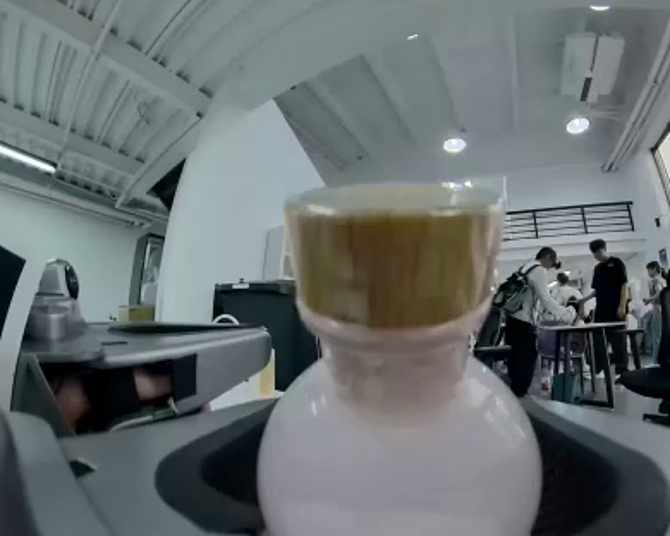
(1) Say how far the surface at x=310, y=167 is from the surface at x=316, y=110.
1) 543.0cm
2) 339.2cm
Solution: 2
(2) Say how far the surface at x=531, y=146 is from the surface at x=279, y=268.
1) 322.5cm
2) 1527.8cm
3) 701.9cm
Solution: 3
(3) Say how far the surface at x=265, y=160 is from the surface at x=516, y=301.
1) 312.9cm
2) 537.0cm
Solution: 1
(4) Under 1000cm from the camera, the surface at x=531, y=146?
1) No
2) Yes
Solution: 2
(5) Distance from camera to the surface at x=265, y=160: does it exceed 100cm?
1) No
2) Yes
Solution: 2
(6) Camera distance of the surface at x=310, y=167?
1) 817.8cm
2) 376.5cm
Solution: 2
